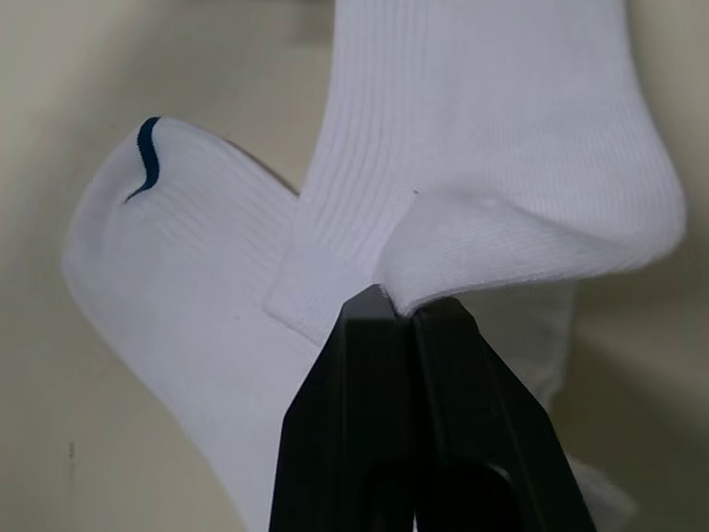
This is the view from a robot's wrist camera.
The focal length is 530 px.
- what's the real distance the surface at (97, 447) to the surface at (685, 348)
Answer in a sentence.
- The Euclidean distance from the surface at (97, 447) to the surface at (685, 348) measures 6.9 inches.
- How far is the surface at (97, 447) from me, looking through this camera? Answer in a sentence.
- The surface at (97, 447) sits 7.0 inches from the camera.
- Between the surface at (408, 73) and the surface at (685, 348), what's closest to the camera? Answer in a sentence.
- Of the two, the surface at (408, 73) and the surface at (685, 348), the one nearest the camera is the surface at (685, 348).
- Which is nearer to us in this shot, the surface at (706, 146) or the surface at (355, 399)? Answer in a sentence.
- Of the surface at (706, 146) and the surface at (355, 399), nearest the camera position is the surface at (355, 399).
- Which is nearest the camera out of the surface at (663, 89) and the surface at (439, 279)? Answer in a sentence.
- Between the surface at (439, 279) and the surface at (663, 89), the nearer to the camera turns out to be the surface at (439, 279).
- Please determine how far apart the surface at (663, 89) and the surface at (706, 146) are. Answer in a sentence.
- The estimated distance from the surface at (706, 146) to the surface at (663, 89) is 0.7 inches.
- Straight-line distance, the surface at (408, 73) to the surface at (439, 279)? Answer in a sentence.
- Going straight from the surface at (408, 73) to the surface at (439, 279) covers 2.9 inches.
